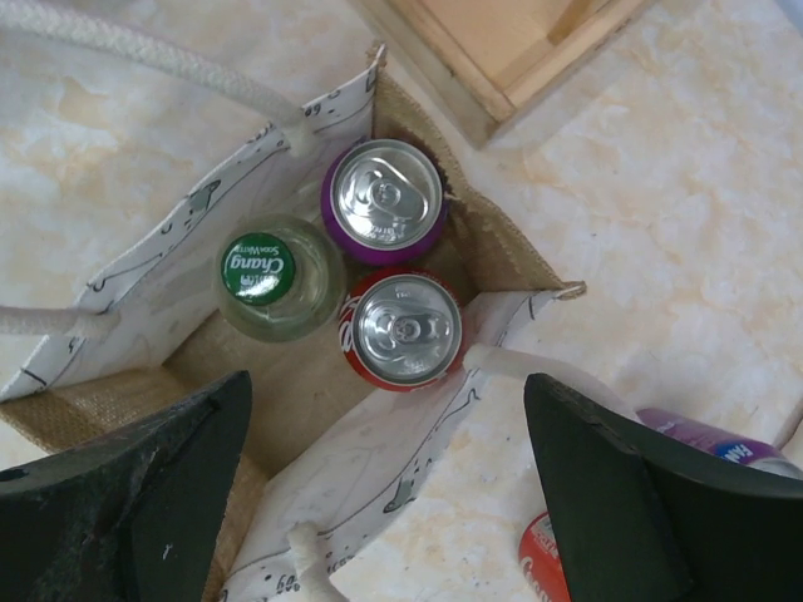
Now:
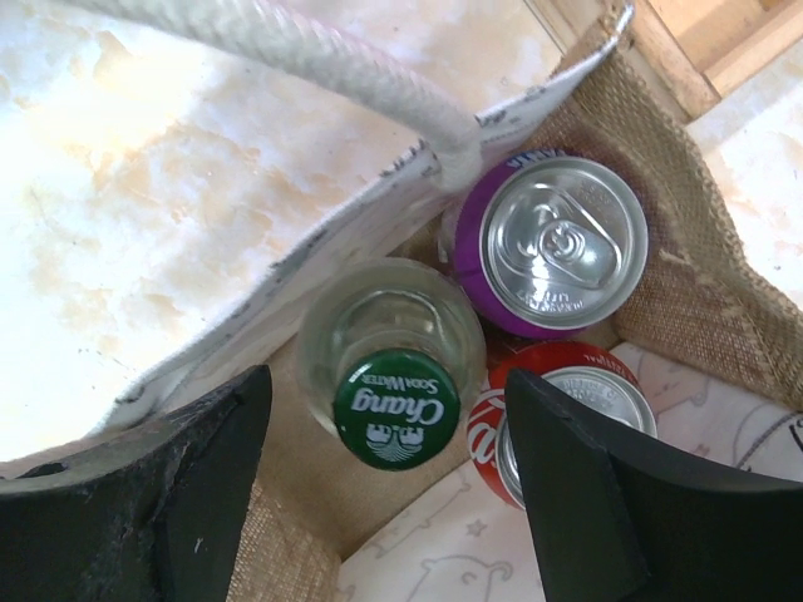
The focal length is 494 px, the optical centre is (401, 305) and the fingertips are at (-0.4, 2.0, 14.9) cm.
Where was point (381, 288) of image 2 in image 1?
[265, 226]
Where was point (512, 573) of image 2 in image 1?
[385, 449]
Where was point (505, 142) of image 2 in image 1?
[339, 130]
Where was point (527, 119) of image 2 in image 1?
[344, 113]
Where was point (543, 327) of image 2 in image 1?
[378, 250]
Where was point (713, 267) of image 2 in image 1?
[471, 199]
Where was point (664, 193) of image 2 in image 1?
[438, 155]
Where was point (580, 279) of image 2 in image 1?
[399, 217]
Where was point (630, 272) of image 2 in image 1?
[432, 211]
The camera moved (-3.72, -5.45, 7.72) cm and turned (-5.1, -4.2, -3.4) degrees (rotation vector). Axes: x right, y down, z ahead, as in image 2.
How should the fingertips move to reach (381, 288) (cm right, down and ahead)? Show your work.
Same point in image 1: (265, 226)
Lens distortion: small
With the camera's turn undone = (265, 226) rotated by (5.1, 4.2, 3.4) degrees = (307, 175)
Parallax in y = 175 - 288 = -113 px
Pixels from centre = 175 - 305 = -130 px
Depth = (focal length * move down - pixels from centre * move ahead) / parallax = (494 * (-5.45) - (-130) * 7.72) / (-113) = (-2692.3 - (-1003.6)) / (-113) = -1688.7 / (-113) = 14.9 cm
Right of the camera = (x - centre x) * depth / focal length = (381 - 401) * 14.9 / 494 = -0.6 cm
Down from the camera = (y - centre y) * depth / focal length = (288 - 305) * 14.9 / 494 = -0.5 cm
Offset = (right, down, depth) - fingertips = (-0.6, -0.5, 14.9) - (-0.4, 2.0, 14.9) = (-0.2, -2.5, 0.0) cm
Between the fingers? no
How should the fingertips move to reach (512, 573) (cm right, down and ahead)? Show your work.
Same point in image 1: (385, 449)
Lens distortion: small
With the camera's turn undone = (385, 449) rotated by (5.1, 4.2, 3.4) degrees = (414, 402)
Parallax in y = 402 - 573 = -171 px
Pixels from centre = 402 - 305 = 97 px
Depth = (focal length * move down - pixels from centre * move ahead) / parallax = (494 * (-5.45) - 97 * 7.72) / (-171) = (-2692.3 - 748.84) / (-171) = -3441.14 / (-171) = 20.1 cm
Right of the camera ~ 4.6 cm
Down from the camera ~ 11.1 cm
Offset = (right, down, depth) - fingertips = (4.6, 11.1, 20.1) - (-0.4, 2.0, 14.9) = (5.0, 9.1, 5.2) cm
Between the fingers? no
